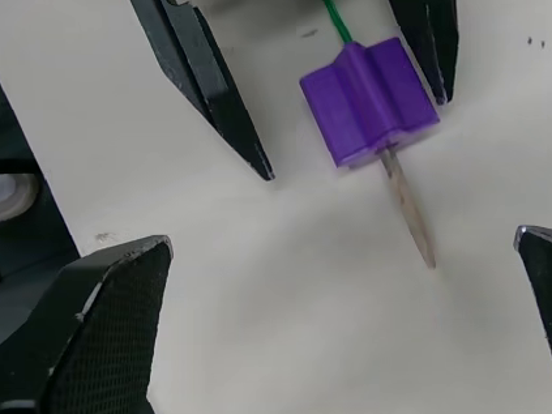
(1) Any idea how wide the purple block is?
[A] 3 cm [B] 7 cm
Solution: A
